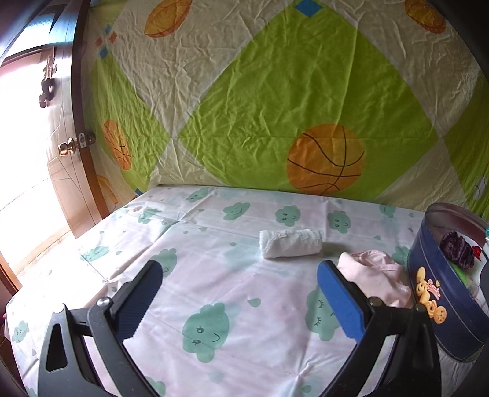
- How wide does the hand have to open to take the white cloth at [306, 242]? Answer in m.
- 0.032 metres.
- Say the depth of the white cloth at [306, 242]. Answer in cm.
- 21.4 centimetres.
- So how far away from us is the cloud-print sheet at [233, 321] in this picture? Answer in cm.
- 15.7 centimetres.
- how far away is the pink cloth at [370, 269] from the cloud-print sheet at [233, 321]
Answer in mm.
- 144 millimetres.
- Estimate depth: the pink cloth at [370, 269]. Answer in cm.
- 14.3 centimetres.
